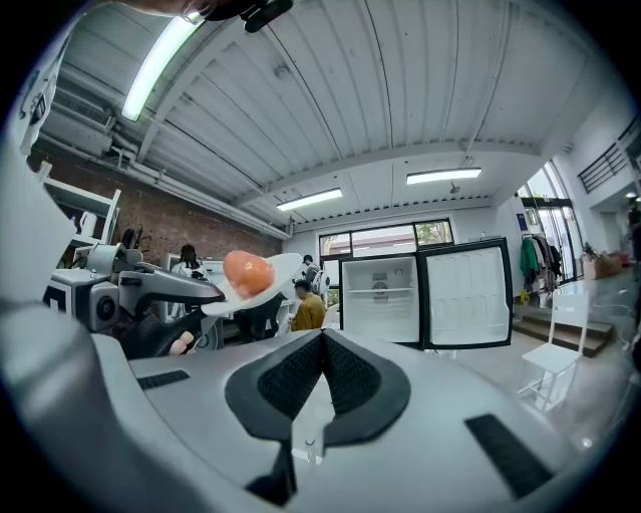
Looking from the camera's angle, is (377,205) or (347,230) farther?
(347,230)

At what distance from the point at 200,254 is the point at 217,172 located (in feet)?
4.618

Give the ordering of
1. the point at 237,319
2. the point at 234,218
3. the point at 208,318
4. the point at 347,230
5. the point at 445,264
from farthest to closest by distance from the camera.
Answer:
1. the point at 347,230
2. the point at 234,218
3. the point at 237,319
4. the point at 445,264
5. the point at 208,318

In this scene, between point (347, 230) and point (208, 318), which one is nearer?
point (208, 318)

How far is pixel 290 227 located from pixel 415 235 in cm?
328.1

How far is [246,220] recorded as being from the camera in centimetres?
295.8

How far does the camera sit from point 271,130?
4.693 ft

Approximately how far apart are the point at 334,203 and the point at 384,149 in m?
1.617

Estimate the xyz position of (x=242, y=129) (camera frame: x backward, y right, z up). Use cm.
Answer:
(-135.2, -92.5, 149.4)

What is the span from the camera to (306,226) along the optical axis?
4.135m

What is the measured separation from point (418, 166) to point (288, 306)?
395.6cm

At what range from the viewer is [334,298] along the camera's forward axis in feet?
13.057

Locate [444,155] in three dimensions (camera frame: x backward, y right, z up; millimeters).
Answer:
(-1405, 1614, 1321)

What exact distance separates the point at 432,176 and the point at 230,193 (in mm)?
3424

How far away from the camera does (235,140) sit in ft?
4.873

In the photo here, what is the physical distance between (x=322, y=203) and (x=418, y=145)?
2105mm

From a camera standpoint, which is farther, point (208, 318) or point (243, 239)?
point (243, 239)

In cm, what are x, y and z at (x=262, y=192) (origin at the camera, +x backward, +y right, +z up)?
(-237.6, -99.1, 109.1)

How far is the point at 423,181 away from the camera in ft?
5.753

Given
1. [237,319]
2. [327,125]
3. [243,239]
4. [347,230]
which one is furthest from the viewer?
[347,230]

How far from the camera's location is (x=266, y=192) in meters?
2.399

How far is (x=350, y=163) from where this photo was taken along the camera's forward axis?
1.855 meters

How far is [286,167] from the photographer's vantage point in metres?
2.077
